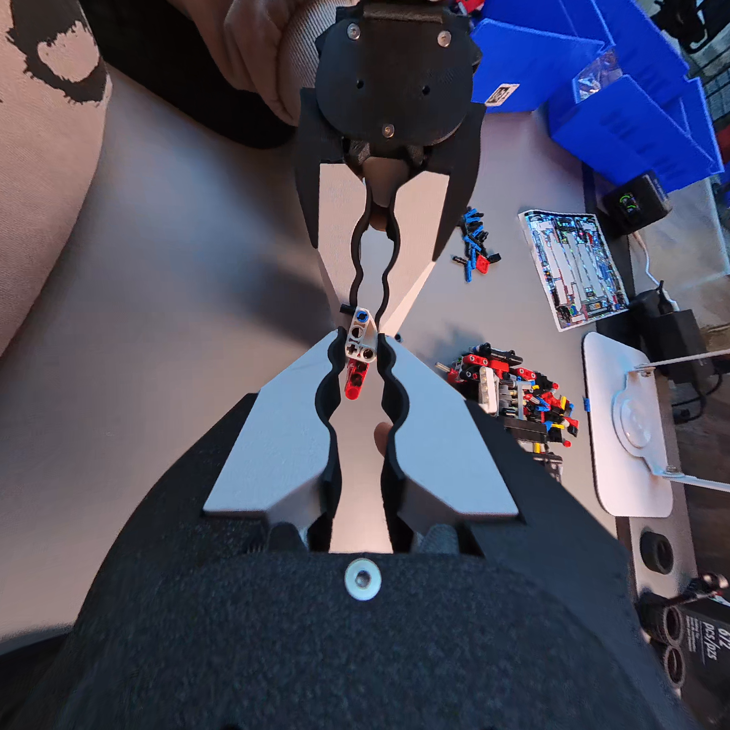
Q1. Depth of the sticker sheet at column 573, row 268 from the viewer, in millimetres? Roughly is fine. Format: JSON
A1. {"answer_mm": 420}

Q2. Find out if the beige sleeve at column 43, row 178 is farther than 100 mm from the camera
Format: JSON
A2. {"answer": true}

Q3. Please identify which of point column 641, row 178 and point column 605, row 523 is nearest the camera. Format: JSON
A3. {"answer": "point column 605, row 523"}

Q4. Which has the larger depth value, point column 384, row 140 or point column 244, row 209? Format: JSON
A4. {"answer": "point column 244, row 209"}

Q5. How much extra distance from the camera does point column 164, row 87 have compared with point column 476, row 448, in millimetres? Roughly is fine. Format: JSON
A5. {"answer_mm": 146}

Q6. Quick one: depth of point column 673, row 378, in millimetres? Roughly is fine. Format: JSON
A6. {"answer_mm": 445}

